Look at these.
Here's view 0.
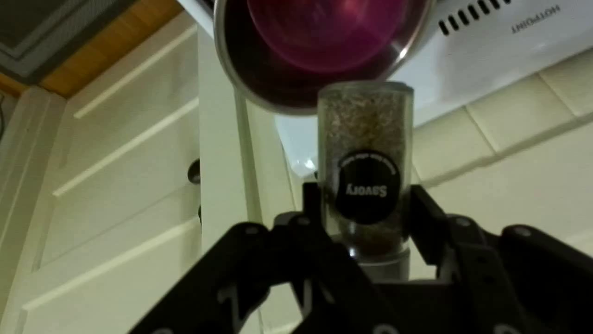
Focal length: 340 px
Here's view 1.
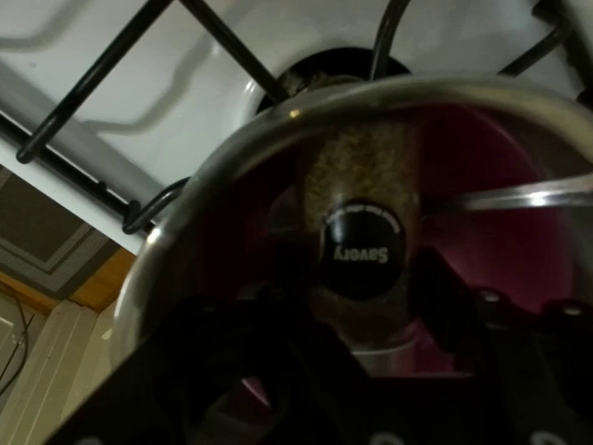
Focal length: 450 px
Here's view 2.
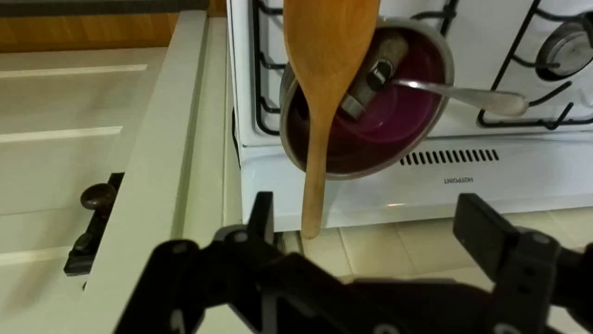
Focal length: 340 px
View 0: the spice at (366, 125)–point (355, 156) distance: 1.3cm
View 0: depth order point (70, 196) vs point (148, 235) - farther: Point (70, 196)
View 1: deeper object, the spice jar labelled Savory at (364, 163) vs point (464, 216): Point (464, 216)
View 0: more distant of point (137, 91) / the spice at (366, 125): Point (137, 91)
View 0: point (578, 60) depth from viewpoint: 36.2cm
